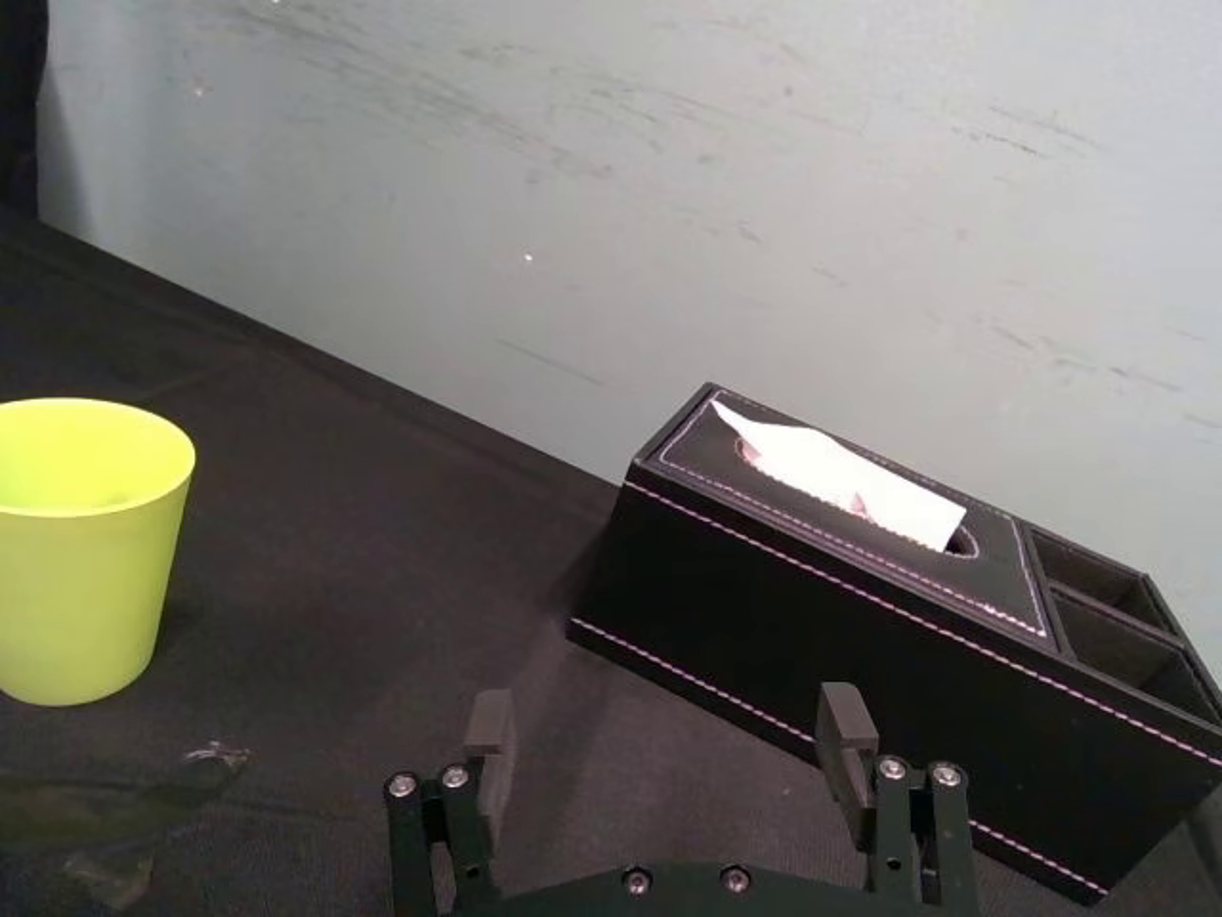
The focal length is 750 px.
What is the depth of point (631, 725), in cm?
30.6
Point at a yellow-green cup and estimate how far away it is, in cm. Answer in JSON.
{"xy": [86, 545], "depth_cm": 20.3}
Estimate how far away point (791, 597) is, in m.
0.29
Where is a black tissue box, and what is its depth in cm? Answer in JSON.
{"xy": [898, 583], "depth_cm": 27.6}
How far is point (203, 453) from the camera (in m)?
0.37
